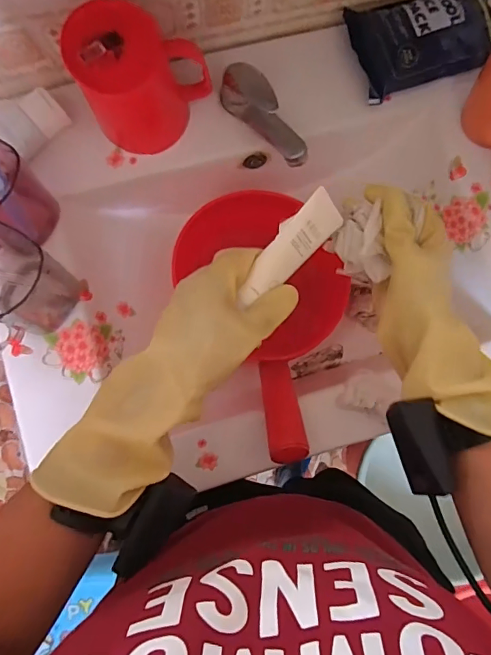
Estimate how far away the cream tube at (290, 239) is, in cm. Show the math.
Edge pixels: (333, 202), (238, 298)
Actual size ≈ 11.4 cm
Size in the image = sqrt((333 - 238)^2 + (298 - 202)^2) = 135 px
Focal length ≈ 440 px
Depth = focal length * actual size / size in the image = 440 * 11.4 / 135 = 37.2 cm
